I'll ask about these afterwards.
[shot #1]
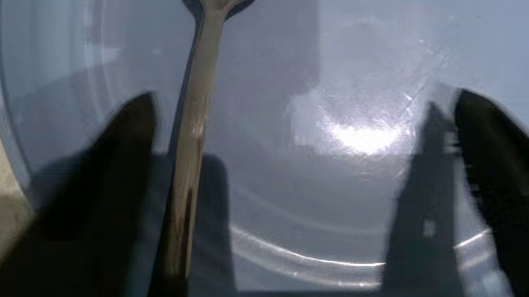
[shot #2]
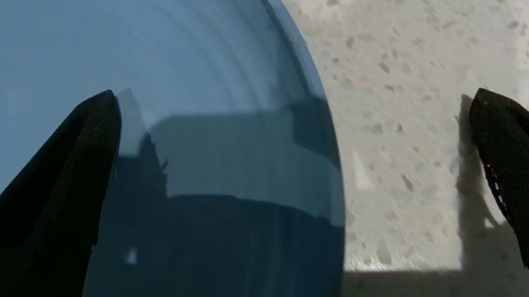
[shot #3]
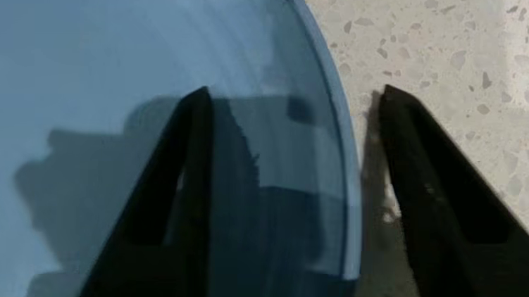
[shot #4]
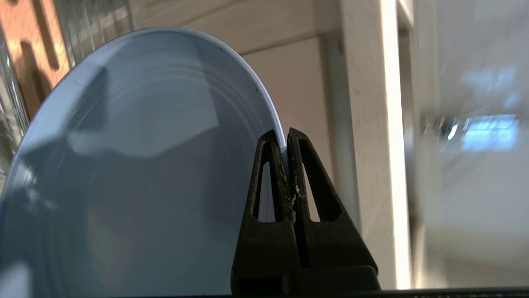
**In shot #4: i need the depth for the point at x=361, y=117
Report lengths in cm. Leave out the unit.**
26.3

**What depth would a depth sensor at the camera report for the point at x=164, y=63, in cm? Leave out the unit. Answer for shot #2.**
13.5

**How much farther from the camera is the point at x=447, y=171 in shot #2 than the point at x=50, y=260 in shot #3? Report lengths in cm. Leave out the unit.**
2.6

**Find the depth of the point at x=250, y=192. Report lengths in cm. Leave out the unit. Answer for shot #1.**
12.6

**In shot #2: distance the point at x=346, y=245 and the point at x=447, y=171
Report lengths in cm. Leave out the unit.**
3.4

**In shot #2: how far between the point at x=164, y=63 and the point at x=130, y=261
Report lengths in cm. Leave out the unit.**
5.8

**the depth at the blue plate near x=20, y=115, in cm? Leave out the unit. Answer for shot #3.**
10.3

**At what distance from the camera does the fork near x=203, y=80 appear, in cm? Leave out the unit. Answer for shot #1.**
12.2

